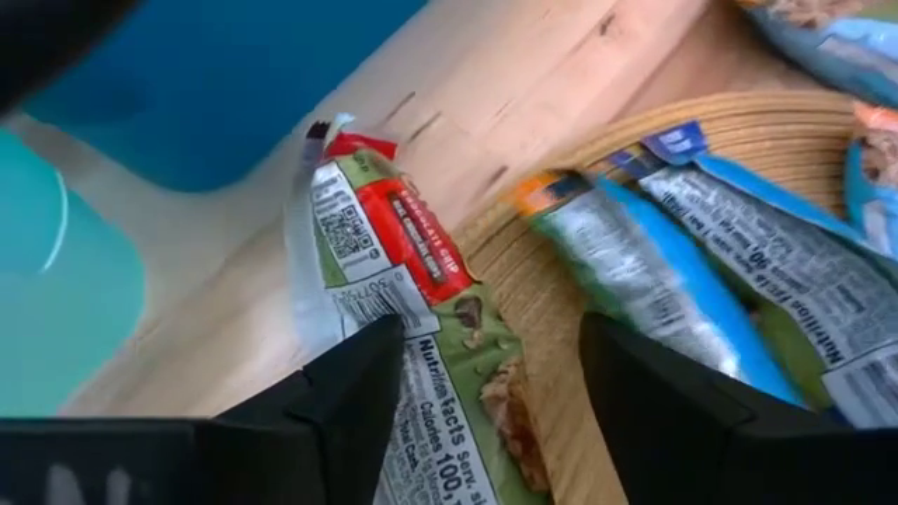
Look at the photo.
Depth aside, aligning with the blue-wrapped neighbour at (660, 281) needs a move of 0.038 m to the right and 0.014 m up.
